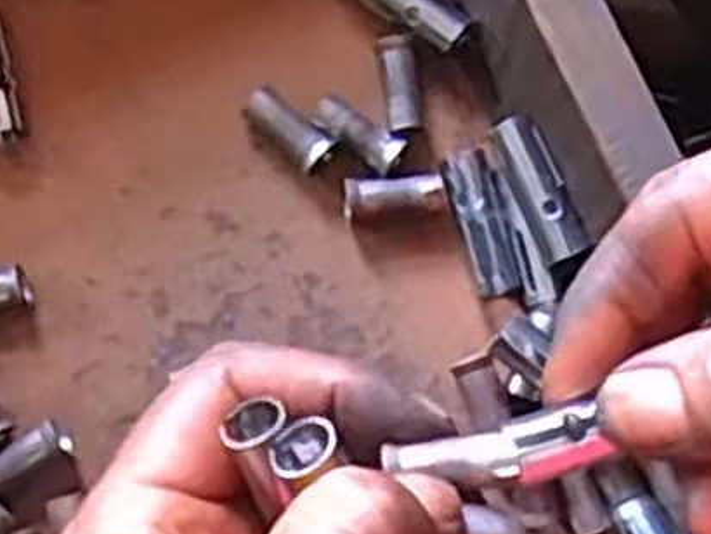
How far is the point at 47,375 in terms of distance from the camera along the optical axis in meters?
0.328

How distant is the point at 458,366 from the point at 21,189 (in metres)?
0.119

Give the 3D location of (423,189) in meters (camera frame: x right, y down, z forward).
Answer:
(0.017, -0.019, 0.329)

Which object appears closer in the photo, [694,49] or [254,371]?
[254,371]

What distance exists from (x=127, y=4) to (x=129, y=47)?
0.040 feet

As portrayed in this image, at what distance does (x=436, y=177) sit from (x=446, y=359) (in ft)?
0.151

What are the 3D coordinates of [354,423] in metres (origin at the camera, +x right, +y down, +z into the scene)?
(0.000, 0.028, 0.242)

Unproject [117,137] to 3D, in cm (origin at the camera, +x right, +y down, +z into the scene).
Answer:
(-6.1, -3.3, 33.8)

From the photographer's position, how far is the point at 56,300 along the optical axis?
333 millimetres

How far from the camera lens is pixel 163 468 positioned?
9.33 inches

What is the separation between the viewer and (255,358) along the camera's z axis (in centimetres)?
24.6

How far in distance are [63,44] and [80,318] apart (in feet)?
0.236

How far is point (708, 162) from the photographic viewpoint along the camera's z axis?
0.775 feet

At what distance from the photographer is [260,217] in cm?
33.8

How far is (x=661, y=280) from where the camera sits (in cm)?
23.9

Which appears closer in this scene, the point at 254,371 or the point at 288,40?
the point at 254,371

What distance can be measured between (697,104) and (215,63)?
130 millimetres

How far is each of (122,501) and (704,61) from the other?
196 millimetres

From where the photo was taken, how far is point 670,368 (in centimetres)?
23.2

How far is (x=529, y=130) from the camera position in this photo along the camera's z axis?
0.322 meters
